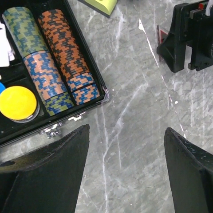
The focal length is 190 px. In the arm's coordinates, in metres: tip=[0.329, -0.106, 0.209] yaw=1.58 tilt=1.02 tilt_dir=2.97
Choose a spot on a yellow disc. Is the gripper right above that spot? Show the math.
Yellow disc: pixel (17, 102)
Where the gripper would land: (99, 129)
Gap right in the picture ≈ -0.124 m
Gap up in the picture ≈ 0.037 m
Picture right, in the arm's axes = (cos(yaw), sin(yaw)) = (cos(1.58), sin(1.58)) = (-0.009, 1.000)
Picture up, in the arm's axes = (-sin(yaw), cos(yaw)) = (-1.000, -0.009)
Move = gap right × picture right + gap up × picture up = -0.124 × (-0.009, 1.000) + 0.037 × (-1.000, -0.009) = (-0.036, -0.124) m
Goal = tip + move = (0.329, -0.106) + (-0.036, -0.124) = (0.293, -0.230) m
Length of the move = √((-0.036)² + (-0.124)²) = 0.129 m
Lined up (within 0.02 m)? 0.129 ≥ 0.02, so no
